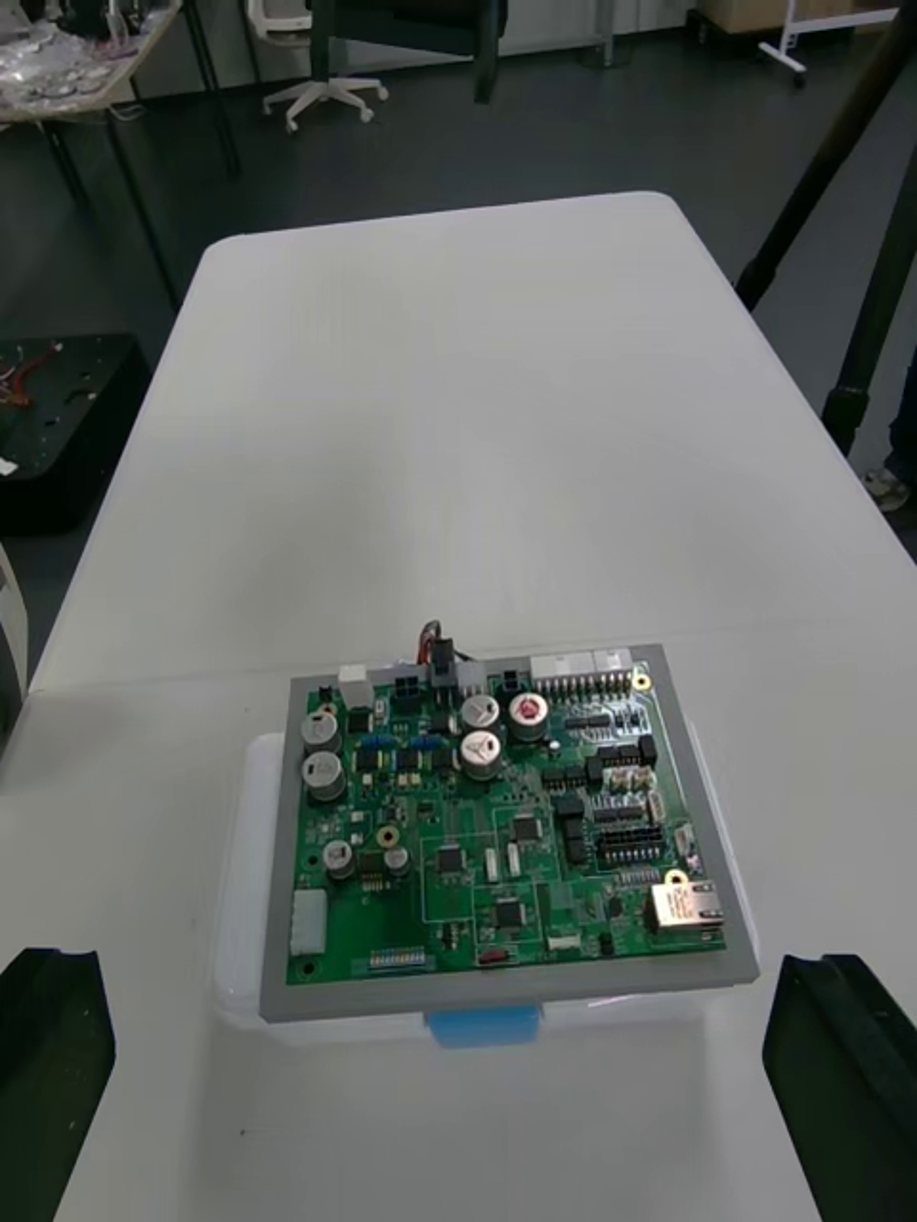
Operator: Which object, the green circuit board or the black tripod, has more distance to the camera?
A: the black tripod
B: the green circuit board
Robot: A
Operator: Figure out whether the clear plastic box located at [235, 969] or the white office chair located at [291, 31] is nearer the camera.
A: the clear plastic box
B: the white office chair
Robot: A
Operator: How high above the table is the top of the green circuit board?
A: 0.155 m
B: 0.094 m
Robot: A
